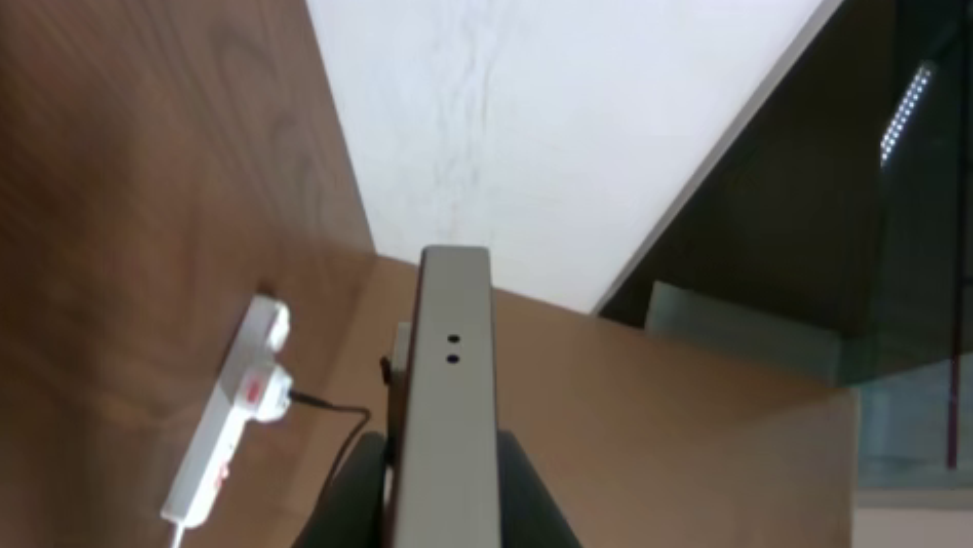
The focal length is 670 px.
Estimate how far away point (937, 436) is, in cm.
256.6
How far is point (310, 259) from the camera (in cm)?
78.3
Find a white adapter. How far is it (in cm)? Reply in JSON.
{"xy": [251, 395], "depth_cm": 58.7}
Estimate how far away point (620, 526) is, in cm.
92.6
